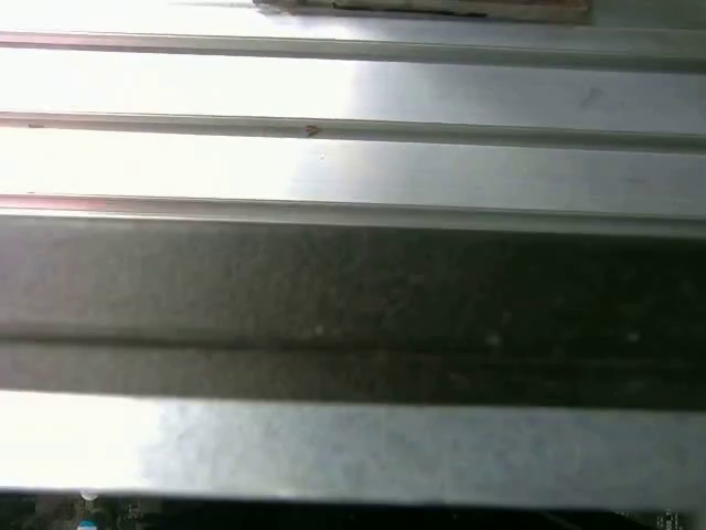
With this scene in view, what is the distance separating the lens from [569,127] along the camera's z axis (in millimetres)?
209

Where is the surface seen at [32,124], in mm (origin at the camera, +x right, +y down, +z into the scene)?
(-152, -70, 207)

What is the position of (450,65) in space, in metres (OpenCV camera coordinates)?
(0.049, -0.099, 0.212)

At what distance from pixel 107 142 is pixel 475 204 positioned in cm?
17.7

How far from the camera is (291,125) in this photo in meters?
0.213

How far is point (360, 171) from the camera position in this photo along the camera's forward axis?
0.682 feet

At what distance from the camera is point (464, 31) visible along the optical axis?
0.214 metres

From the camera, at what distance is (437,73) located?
211 millimetres

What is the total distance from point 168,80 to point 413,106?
118 millimetres

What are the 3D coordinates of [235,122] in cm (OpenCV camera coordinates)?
(-5.5, -7.1, 21.0)

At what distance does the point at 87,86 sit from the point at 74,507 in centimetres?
18.6

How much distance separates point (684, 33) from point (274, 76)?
0.203m

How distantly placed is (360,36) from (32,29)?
0.158 metres

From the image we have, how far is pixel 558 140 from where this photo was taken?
210 mm

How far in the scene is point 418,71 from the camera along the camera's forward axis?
0.211 m

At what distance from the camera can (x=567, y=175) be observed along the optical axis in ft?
0.679

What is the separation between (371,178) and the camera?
207 millimetres

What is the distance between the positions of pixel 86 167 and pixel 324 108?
11.6 cm
